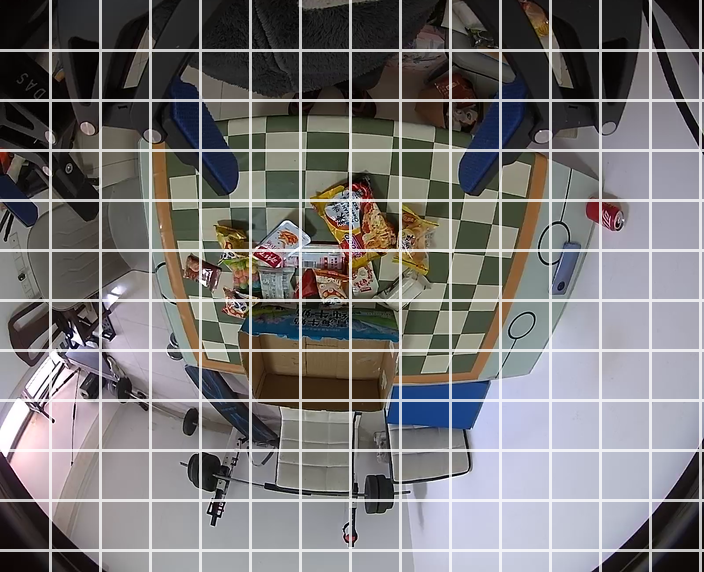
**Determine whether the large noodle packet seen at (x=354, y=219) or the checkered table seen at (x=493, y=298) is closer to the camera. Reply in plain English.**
The large noodle packet sits closer.

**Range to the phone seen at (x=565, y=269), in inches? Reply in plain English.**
Roughly 21.7in.

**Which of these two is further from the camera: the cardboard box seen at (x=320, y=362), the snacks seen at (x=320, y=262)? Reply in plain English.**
The cardboard box is the farther one.

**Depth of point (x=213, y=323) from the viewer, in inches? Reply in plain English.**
Around 24.7in.

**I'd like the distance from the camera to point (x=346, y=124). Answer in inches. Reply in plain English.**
16.8in from the camera.

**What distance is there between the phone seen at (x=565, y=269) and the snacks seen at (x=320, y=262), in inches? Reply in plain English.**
24.9in

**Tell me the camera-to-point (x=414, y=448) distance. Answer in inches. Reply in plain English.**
I'd say 41.5in.

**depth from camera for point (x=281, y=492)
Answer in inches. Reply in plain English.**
61.1in or so.

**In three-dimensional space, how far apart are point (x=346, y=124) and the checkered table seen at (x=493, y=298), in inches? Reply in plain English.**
Straight line: 20.2in.

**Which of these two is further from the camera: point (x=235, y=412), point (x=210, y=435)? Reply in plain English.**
Probably point (x=210, y=435).

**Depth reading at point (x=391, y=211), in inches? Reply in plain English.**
Depth: 19.8in.

